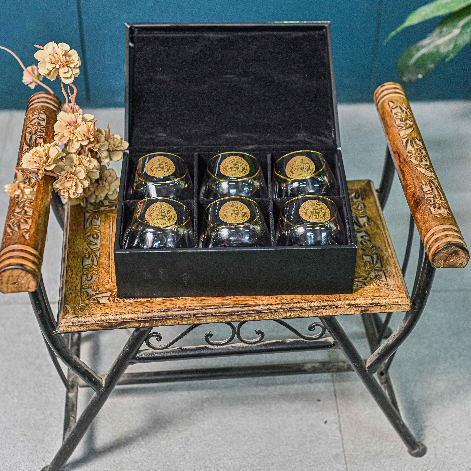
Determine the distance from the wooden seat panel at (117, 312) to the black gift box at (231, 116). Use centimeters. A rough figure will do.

Just about 38 centimeters.

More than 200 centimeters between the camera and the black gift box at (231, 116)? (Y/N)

N

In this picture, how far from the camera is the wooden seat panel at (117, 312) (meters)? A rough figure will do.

It's roughly 1.13 meters from the lens.

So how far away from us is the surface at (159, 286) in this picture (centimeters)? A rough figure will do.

It's 113 centimeters away.

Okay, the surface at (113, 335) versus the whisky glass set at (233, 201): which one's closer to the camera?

Should be the whisky glass set at (233, 201).

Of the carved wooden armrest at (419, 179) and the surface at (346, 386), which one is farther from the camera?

The more distant is the surface at (346, 386).

